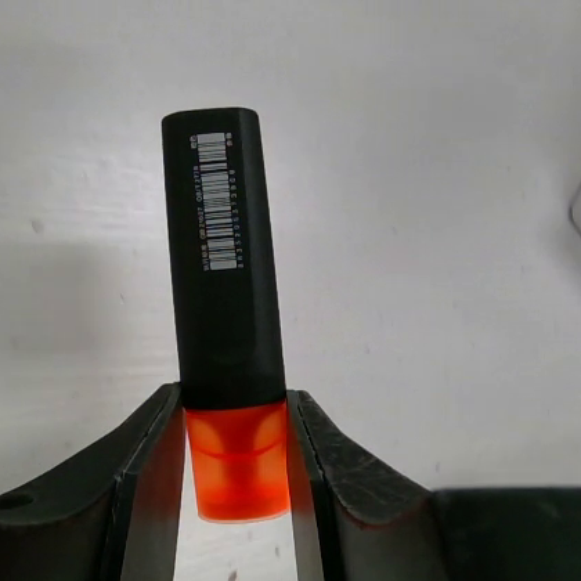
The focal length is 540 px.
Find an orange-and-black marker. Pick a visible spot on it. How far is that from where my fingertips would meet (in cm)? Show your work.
Where the fingertips would meet: pixel (235, 398), depth ≈ 14.9 cm
Orange-and-black marker: pixel (215, 166), depth ≈ 13.0 cm
Forward = object depth - fingertip depth = 13.0 - 14.9 = -1.9 cm
Right of the fingertips ≈ -0.4 cm
Down from the fingertips ≈ -5.8 cm
Total distance = √(forward² + right² + down²) = √((-1.9)² + (-0.4)² + (-5.8)²) = 6.1 cm
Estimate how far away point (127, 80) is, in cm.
21.8
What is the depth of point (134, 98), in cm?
21.9
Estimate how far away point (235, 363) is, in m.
0.134
